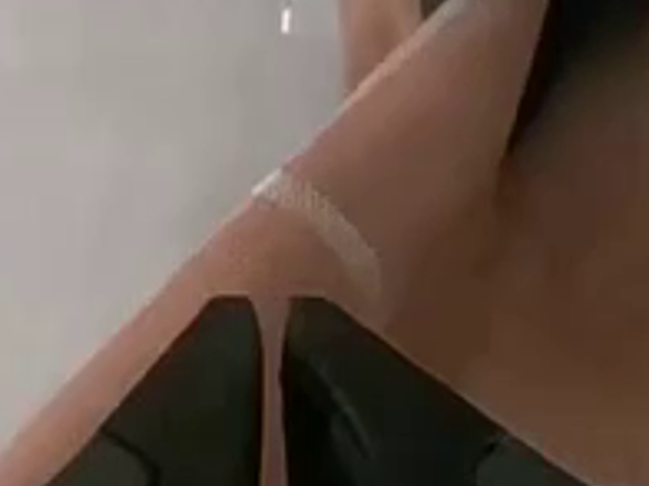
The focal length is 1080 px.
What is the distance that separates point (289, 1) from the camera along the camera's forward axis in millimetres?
344

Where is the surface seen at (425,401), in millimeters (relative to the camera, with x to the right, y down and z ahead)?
(7, 12, 83)

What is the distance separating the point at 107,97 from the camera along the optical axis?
0.329 meters

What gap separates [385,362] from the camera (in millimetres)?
91

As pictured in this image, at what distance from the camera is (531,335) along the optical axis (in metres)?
0.247

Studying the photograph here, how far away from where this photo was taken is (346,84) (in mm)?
315

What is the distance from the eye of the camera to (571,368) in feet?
0.796

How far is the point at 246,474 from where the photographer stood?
70 millimetres

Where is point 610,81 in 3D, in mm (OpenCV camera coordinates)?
(61, -35, 239)

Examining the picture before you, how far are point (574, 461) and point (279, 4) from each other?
178 millimetres

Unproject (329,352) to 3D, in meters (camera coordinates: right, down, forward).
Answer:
(0.000, 0.009, 0.092)

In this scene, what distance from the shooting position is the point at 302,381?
0.092 metres

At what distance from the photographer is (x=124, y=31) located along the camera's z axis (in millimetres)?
347

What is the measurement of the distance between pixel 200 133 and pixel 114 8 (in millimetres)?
73
